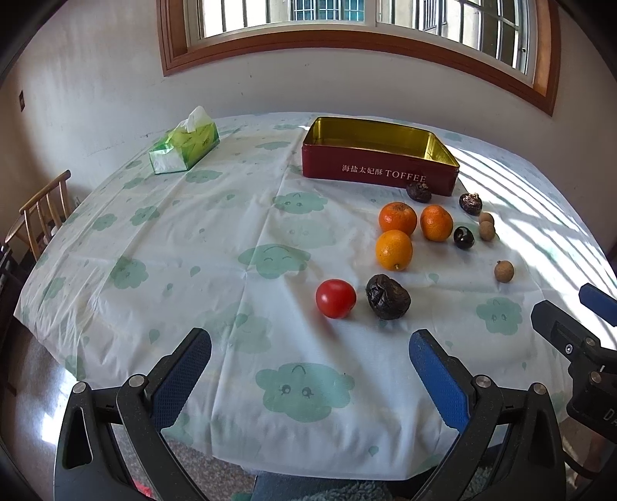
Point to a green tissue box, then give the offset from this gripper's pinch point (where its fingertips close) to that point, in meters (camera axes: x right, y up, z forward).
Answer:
(184, 145), offset (-0.227, 0.243, 0.222)

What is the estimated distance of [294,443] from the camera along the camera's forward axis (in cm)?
12.2

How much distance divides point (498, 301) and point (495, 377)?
0.083 m

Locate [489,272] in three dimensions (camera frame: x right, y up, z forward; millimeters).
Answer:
(202, -13, 209)

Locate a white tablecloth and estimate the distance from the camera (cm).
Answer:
(231, 231), 25.5 cm

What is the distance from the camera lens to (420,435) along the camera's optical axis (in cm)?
11.7

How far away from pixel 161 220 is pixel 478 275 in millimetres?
396

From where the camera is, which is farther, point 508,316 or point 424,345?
point 508,316

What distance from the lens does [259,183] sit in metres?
0.323

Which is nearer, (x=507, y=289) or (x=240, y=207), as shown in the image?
(x=507, y=289)

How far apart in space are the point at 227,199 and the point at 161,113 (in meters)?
0.856

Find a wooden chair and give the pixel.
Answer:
[52,209]

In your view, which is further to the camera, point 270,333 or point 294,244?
point 294,244

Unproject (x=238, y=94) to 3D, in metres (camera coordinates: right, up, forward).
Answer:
(-0.250, 0.588, 0.664)

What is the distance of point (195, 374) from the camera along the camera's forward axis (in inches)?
3.39

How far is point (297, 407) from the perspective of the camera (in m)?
0.139

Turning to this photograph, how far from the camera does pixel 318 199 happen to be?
291mm

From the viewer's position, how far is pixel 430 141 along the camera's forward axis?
1.248ft

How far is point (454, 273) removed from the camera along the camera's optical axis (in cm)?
21.0

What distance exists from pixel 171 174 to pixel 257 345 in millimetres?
383
